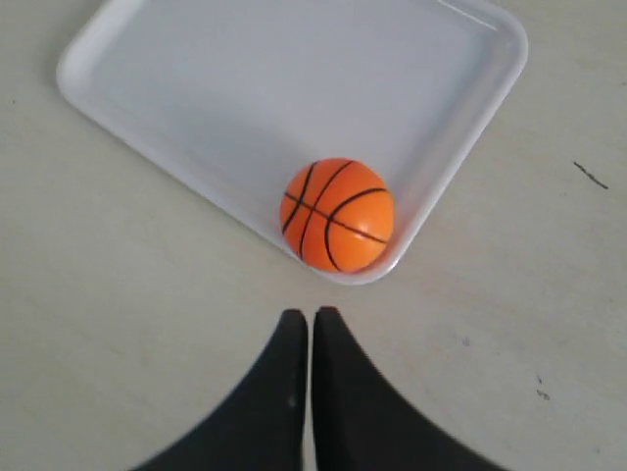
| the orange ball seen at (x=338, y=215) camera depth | 22.1 centimeters |
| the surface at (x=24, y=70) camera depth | 33.4 centimeters |
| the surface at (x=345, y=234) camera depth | 22.2 centimeters |
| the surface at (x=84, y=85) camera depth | 32.4 centimeters |
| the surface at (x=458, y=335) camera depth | 25.8 centimeters |
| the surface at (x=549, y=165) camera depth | 27.5 centimeters |
